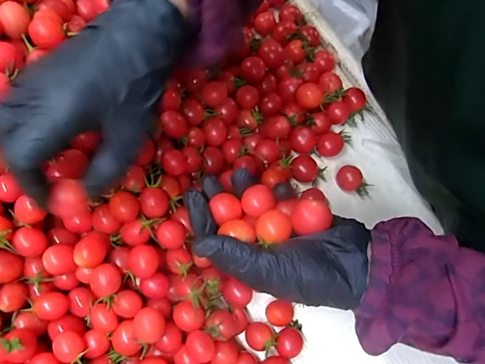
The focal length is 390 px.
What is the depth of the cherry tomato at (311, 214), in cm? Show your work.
Edge pixels: (290, 216), (332, 216)
True span ≈ 3.0 cm
Apparent span = 332 - 290 = 42 px
Distance = focal length × true span / apparent span = 390 × 3.0 / 42 = 27.9 cm
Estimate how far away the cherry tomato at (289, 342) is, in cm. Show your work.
Edge pixels: (289, 326), (289, 359)
True span ≈ 3.1 cm
Apparent span = 359 - 326 = 33 px
Distance = focal length × true span / apparent span = 390 × 3.1 / 33 = 36.6 cm
